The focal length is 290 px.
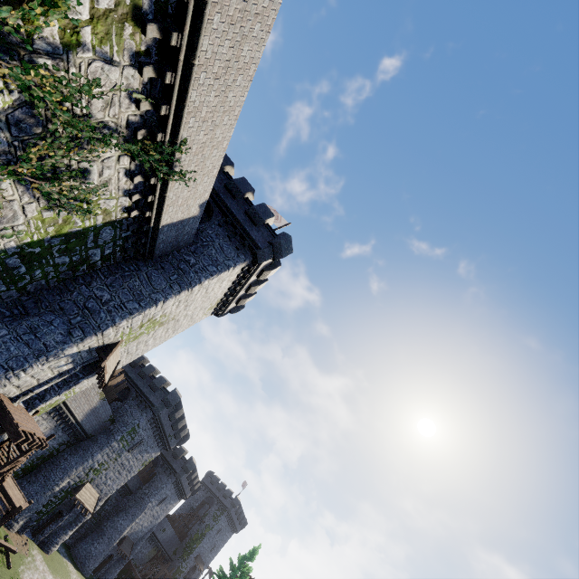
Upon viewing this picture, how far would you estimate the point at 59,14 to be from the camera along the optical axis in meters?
5.91

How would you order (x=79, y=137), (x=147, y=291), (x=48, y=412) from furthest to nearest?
(x=48, y=412)
(x=147, y=291)
(x=79, y=137)

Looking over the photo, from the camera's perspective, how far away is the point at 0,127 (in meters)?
6.99

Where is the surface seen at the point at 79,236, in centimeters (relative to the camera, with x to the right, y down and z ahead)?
(-856, -215, 1178)

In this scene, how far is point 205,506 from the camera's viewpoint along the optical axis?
235ft

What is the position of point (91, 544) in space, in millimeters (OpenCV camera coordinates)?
(-26374, 33978, 38625)

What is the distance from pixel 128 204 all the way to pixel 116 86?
5.46m

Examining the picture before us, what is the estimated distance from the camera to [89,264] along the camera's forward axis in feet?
45.1

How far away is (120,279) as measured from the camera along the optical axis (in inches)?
587

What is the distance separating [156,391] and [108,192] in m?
31.2

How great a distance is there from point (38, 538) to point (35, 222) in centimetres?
3760

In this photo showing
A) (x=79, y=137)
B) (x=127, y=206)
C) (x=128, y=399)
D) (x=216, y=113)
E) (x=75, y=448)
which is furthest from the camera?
(x=128, y=399)

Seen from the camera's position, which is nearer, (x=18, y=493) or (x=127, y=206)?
(x=127, y=206)

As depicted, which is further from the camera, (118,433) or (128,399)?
(128,399)

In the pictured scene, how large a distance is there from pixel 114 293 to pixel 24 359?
4.29m

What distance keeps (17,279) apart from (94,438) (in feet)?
89.3

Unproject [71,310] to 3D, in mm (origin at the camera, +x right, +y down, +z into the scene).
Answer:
(-9958, 973, 13250)

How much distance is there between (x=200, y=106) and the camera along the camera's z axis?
9617 mm

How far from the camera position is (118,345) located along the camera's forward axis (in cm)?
1591

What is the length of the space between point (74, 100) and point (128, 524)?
54.2 metres

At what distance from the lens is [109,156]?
9.59 metres

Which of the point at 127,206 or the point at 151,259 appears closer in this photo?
the point at 127,206

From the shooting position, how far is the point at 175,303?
674 inches
